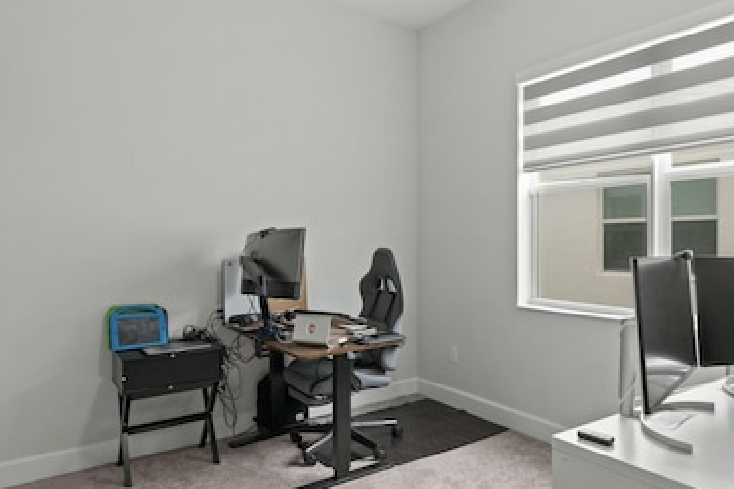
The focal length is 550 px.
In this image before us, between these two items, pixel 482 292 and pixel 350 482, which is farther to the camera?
pixel 482 292

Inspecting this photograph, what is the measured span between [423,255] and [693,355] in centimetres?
301

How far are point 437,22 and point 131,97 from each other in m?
2.33

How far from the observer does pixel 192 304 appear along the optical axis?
3.79m

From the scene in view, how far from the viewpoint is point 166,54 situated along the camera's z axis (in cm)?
375

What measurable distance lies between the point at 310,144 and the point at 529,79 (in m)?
1.65

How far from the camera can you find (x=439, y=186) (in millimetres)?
4438

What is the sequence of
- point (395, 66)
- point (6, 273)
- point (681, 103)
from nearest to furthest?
point (681, 103), point (6, 273), point (395, 66)

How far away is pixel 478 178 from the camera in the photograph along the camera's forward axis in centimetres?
402

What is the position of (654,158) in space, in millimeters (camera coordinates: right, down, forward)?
(1605, -483, 2856)

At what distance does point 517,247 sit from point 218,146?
6.92ft

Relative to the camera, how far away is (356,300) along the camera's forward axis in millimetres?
4386

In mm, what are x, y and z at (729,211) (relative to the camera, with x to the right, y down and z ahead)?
(1838, -171, 2521)

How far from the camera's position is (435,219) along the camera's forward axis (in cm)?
448

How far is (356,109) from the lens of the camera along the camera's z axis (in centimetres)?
442

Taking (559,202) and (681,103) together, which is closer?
(681,103)

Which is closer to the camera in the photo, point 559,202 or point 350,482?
point 350,482

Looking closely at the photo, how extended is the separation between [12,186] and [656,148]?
347cm

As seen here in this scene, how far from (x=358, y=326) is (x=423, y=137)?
6.31 feet

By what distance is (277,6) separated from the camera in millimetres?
4105

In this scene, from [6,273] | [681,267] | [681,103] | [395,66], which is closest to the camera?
[681,267]

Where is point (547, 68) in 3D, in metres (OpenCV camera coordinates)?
(1.17, -1.13, 3.43)

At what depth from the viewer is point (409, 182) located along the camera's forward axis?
4.65 meters
